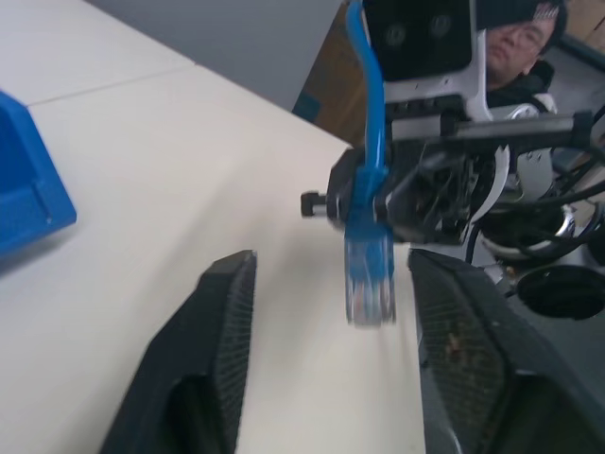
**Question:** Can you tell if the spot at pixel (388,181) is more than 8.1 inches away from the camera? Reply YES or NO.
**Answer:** NO

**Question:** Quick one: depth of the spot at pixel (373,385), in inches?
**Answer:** Approx. 9.8 inches

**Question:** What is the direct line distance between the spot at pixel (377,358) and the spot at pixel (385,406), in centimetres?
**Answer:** Approx. 3.5 centimetres

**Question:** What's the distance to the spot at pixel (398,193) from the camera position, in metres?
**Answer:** Approx. 0.118 metres

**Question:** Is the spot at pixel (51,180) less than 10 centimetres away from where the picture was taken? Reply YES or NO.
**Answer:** NO

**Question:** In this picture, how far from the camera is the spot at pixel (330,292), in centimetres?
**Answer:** Approx. 30.2 centimetres

